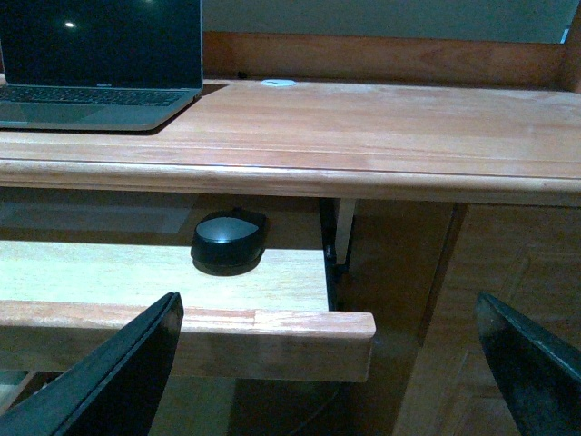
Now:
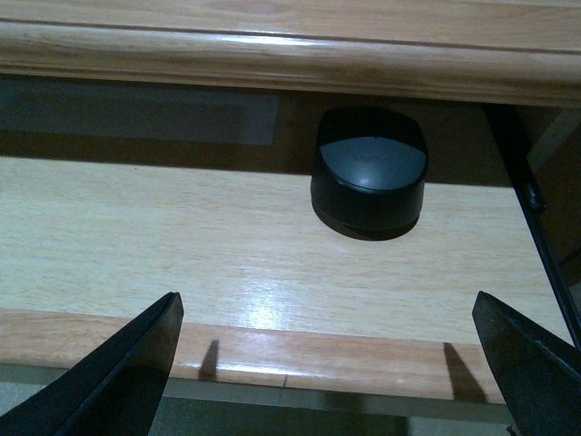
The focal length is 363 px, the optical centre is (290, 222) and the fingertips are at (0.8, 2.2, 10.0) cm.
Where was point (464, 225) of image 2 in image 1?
[284, 268]
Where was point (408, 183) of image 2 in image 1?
[240, 239]
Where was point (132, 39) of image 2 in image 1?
[93, 166]
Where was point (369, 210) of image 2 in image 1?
[218, 255]
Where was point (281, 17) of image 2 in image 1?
[171, 157]
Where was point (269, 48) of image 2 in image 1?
[161, 169]
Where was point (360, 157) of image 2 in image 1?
[216, 227]
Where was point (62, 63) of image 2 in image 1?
[52, 179]
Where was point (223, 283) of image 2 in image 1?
[123, 297]
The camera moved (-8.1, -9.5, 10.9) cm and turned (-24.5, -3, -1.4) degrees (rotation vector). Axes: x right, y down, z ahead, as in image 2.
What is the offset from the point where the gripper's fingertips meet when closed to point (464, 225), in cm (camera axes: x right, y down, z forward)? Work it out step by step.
Same point in image 1: (284, 268)
Lens distortion: small
Without the rotation = (284, 268) rotated by (24.5, 3, 1.4) degrees = (304, 109)
Shift in x = 304 − 464 = -160 px
Pixels from centre = 304 − 290 = 14 px
Depth = (focal length × move right − pixels from centre × move ahead) / shift = (363 × (-8.1) − 14 × 10.9) / (-160) = (-2940.3 − 152.6) / (-160) = -3092.9 / (-160) = 19.3 cm
Right of the camera = (x − centre x) × depth / focal length = (464 − 290) × 19.3 / 363 = 9.3 cm
Down from the camera = (y − centre y) × depth / focal length = (225 − 222) × 19.3 / 363 = 0.2 cm
Offset = (right, down, depth) − fingertips = (9.3, 0.2, 19.3) − (0.8, 2.2, 10.0) = (8.5, -2.0, 9.3) cm
Would closing now pinch that exact spot? no
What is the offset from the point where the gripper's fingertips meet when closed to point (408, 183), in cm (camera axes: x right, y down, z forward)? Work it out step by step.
Same point in image 1: (240, 239)
Lens distortion: small
Without the rotation = (240, 239) rotated by (24.5, 3, 1.4) degrees = (258, 76)
Shift in x = 258 − 408 = -150 px
Pixels from centre = 258 − 290 = -32 px
Depth = (focal length × move right − pixels from centre × move ahead) / shift = (363 × (-8.1) − (-32) × 10.9) / (-150) = (-2940.3 − (-348.8)) / (-150) = -2591.5 / (-150) = 17.3 cm
Right of the camera = (x − centre x) × depth / focal length = (408 − 290) × 17.3 / 363 = 5.6 cm
Down from the camera = (y − centre y) × depth / focal length = (183 − 222) × 17.3 / 363 = -1.9 cm
Offset = (right, down, depth) − fingertips = (5.6, -1.9, 17.3) − (0.8, 2.2, 10.0) = (4.8, -4.1, 7.3) cm
Would closing now pinch that exact spot? no
